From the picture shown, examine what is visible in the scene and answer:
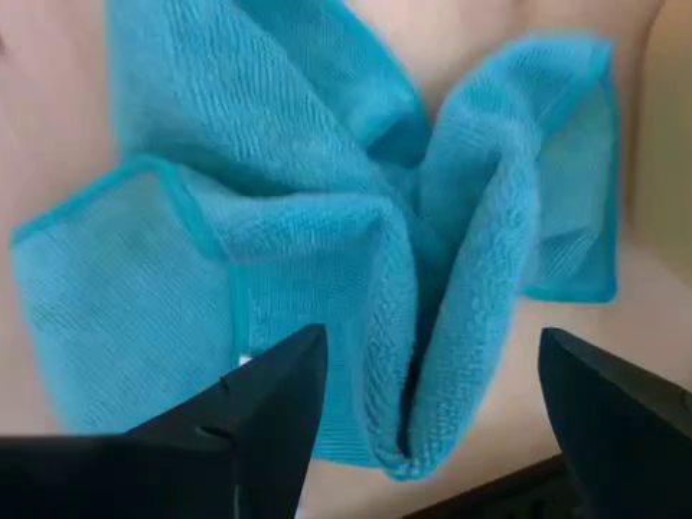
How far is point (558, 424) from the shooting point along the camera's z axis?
91mm

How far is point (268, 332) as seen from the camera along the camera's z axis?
17.0cm

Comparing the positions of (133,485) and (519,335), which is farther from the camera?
(519,335)

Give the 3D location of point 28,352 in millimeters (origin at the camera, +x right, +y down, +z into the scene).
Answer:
(-122, 36, 191)

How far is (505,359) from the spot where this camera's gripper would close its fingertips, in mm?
129

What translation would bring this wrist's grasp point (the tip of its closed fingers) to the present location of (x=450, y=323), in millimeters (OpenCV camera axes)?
(8, -1, 24)

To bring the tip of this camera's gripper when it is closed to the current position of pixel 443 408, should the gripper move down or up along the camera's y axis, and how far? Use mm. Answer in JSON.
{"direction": "down", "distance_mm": 22}

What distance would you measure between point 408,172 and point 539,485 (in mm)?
193

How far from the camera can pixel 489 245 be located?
131mm

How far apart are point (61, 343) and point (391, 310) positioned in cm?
12.0

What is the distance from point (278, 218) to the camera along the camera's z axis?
139 millimetres

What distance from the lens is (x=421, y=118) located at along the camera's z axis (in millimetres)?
164

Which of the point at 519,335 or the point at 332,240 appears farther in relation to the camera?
the point at 519,335

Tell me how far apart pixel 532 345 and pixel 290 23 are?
6.84 inches

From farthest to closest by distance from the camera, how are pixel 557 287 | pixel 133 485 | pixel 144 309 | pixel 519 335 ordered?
pixel 519 335, pixel 557 287, pixel 144 309, pixel 133 485

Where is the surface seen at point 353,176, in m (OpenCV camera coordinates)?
(0.003, -0.026, 0.145)

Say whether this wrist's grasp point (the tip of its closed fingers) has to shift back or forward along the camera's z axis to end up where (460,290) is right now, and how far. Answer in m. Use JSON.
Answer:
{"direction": "forward", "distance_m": 0.025}

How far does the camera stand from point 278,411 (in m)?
0.073

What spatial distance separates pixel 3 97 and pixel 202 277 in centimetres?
8.4

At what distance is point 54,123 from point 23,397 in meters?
0.110

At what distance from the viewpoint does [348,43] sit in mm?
155

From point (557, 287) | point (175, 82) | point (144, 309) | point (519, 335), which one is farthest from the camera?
point (519, 335)

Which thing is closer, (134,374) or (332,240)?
(332,240)

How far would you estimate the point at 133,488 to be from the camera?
3.9 centimetres

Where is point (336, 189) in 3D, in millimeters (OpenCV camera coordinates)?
(-3, -22, 146)

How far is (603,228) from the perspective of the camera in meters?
0.178

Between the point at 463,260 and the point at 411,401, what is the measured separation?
0.142 ft
